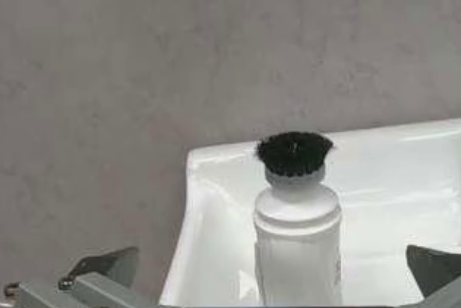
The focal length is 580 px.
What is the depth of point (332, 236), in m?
0.248
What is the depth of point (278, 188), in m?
0.244
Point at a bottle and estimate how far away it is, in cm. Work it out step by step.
Pixel: (297, 236)
Edges: (253, 218), (341, 218)
Size in pixels = 341 − 253 = 88 px
Actual size ≈ 3.8 cm
Distance = focal length × actual size / size in pixels = 580 × 3.8 / 88 = 25.0 cm
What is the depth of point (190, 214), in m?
0.427
